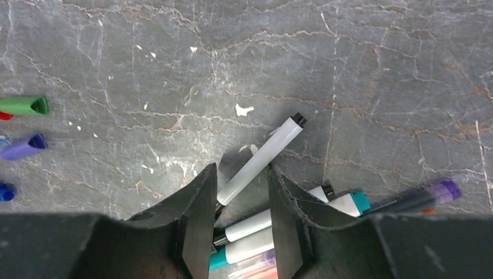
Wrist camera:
the purple cap at pixel (446,190) camera depth: 130 mm
the black cap at pixel (298,118) left/right from fingers: right 31 mm
distance camera to the black cap at pixel (298,118): 140 mm
Euclidean distance to the blue cap at pixel (360,200) from fingertips: 68 mm
lateral correction for the purple cap at pixel (446,190): right 106 mm
